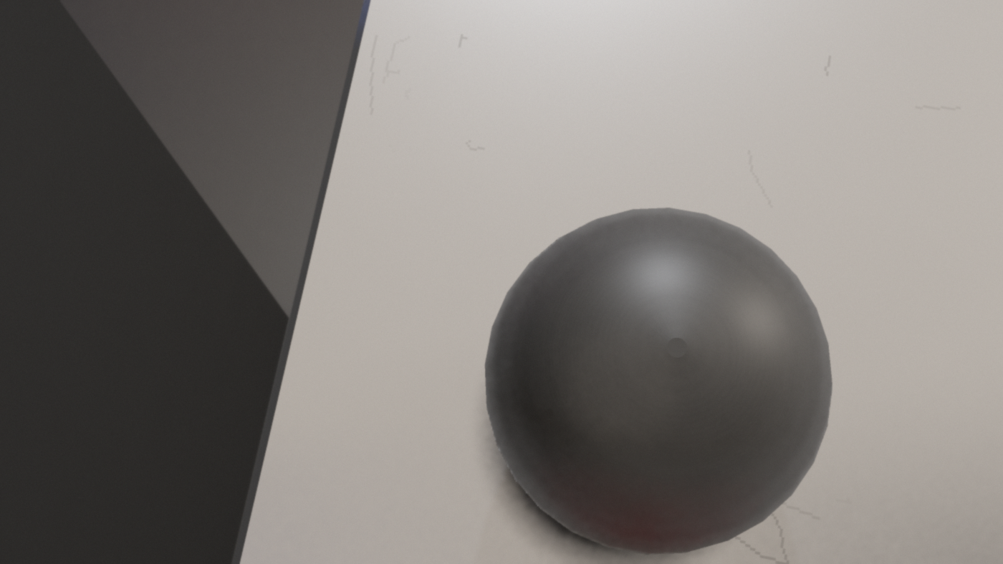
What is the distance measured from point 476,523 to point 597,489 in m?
0.058

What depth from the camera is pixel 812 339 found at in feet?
0.825

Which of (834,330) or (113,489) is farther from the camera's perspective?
(113,489)

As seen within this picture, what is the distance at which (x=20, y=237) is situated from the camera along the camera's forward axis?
61.7 cm

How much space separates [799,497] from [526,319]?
0.085 m

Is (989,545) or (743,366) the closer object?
(743,366)

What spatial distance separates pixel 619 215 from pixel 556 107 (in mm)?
62

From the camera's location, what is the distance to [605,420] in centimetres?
24.0

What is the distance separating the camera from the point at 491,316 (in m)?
0.308

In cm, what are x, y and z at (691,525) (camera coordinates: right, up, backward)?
(3.4, -4.3, -24.8)

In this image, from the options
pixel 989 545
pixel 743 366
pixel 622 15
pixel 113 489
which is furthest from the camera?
pixel 113 489

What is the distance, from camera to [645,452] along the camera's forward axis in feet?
0.784

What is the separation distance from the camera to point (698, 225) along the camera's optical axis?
0.840 ft

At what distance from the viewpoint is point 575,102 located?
0.319 metres

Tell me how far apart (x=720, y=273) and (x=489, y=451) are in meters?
0.079

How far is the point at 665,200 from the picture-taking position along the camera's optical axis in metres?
0.314

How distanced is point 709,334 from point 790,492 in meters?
0.040

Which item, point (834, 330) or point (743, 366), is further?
point (834, 330)

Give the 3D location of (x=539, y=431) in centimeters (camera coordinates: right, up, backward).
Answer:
(0.7, -2.7, -24.8)

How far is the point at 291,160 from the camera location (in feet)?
4.267

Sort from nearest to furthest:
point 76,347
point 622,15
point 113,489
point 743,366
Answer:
point 743,366
point 622,15
point 76,347
point 113,489

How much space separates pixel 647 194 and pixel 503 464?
2.71 inches

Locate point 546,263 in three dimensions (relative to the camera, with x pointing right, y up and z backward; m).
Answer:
(0.008, 0.003, -0.259)
